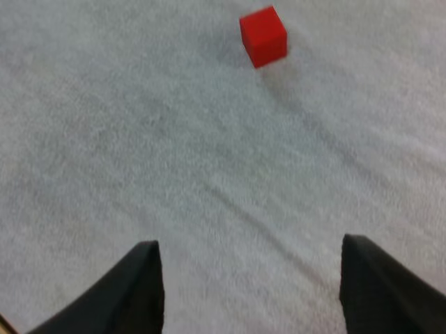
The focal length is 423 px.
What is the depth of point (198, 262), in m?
0.399
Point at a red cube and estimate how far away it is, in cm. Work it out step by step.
Pixel: (264, 35)
Edge pixels: (244, 45), (284, 28)
Size in the image = √((284 − 244)² + (45 − 28)²) = 43 px
Real size ≈ 4.7 cm
Depth = focal length × real size / size in the image = 423 × 4.7 / 43 = 46.2 cm
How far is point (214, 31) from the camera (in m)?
0.487
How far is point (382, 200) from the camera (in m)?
0.406
